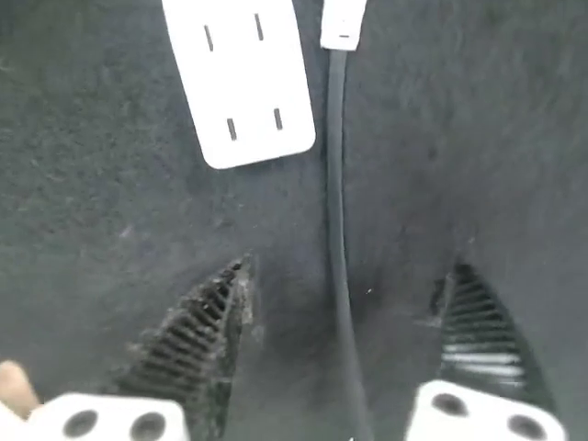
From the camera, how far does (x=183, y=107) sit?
0.401 ft

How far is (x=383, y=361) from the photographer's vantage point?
0.561ft

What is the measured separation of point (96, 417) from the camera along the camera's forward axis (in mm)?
74

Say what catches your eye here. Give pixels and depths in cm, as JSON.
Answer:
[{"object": "plug", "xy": [344, 22], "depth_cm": 12.0}]

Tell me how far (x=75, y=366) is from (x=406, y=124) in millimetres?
141

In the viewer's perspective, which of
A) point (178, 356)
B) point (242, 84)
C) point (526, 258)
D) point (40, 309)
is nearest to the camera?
point (178, 356)

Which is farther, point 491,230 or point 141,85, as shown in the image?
point 491,230

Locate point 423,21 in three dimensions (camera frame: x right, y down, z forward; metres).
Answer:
(0.040, -0.057, 0.124)

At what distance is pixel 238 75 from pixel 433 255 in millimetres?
95

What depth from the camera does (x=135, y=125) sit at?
122mm

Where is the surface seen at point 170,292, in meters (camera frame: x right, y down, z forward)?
(-0.041, 0.027, 0.144)

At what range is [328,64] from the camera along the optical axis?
4.89 inches

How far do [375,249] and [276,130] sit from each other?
5.8 cm

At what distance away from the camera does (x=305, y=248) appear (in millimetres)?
146

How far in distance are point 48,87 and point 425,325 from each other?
154mm

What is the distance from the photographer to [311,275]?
5.92 inches

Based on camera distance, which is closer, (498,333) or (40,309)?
(498,333)

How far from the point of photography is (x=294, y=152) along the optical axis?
127mm
